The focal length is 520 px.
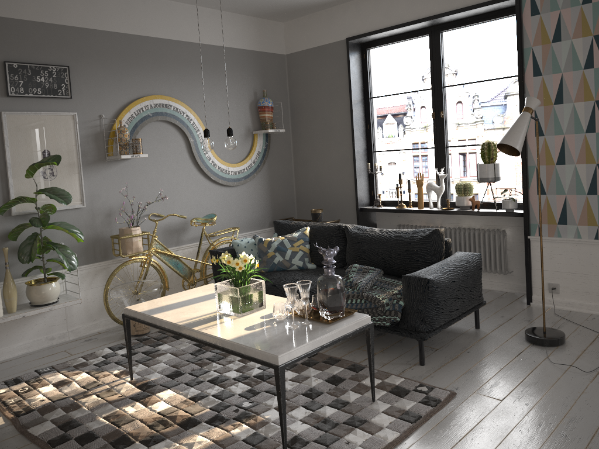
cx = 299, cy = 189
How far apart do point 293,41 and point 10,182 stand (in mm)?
3447

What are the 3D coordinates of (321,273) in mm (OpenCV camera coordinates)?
(183, 708, 4322)

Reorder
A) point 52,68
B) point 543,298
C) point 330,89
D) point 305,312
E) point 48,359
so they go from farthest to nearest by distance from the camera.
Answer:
point 330,89, point 52,68, point 48,359, point 543,298, point 305,312

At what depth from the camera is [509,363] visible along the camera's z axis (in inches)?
130

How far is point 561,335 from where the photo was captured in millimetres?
3550

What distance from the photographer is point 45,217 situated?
12.6 feet

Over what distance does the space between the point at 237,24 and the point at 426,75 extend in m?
35.5

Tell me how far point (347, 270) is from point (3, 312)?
2.60m

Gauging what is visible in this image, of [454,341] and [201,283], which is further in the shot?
[201,283]

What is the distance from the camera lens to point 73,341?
428cm

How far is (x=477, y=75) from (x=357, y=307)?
35.9m

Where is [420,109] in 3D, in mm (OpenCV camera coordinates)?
(9271, -6123, 39530)

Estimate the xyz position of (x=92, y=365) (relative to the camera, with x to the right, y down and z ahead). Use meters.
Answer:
(-1.48, 1.26, 3.69)

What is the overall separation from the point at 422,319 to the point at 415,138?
38.0m

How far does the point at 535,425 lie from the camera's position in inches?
101

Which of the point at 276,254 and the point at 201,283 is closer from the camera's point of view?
the point at 276,254

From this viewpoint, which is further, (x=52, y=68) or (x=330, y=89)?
(x=330, y=89)

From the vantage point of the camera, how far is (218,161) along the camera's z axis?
17.8 ft

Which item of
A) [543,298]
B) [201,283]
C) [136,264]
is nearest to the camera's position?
[543,298]

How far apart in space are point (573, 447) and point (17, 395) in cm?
317

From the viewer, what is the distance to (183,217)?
185 inches

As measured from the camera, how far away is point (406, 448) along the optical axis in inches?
96.0

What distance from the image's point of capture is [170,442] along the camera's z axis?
8.52ft
